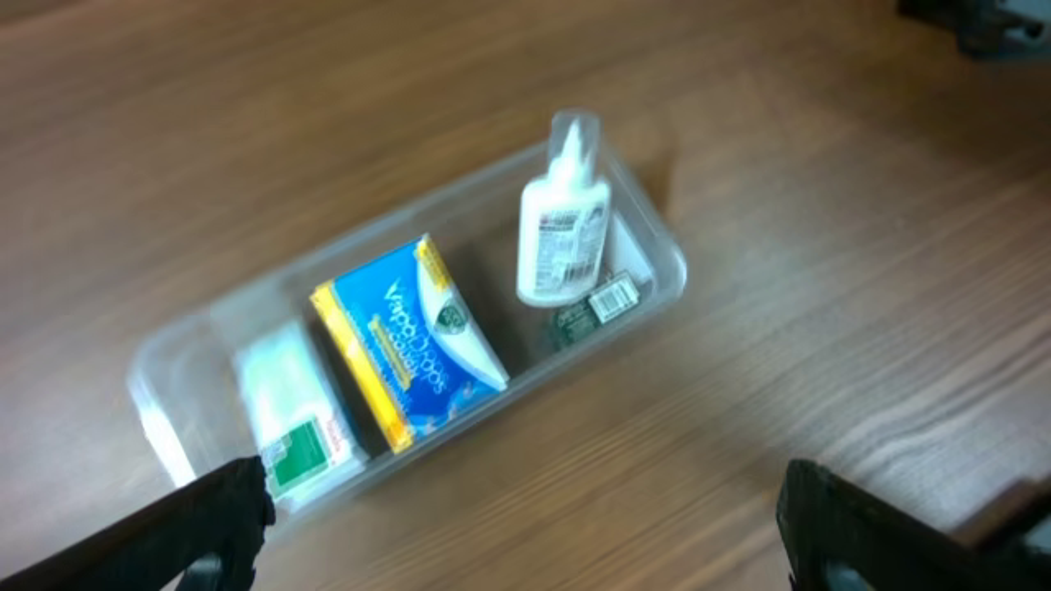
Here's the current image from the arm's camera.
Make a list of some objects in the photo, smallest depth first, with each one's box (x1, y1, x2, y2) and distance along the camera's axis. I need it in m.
1. clear plastic bin: [128, 144, 686, 496], 0.316 m
2. white and green package: [235, 322, 363, 511], 0.320 m
3. blue and yellow box: [310, 235, 507, 453], 0.334 m
4. white glue bottle: [517, 110, 611, 307], 0.350 m

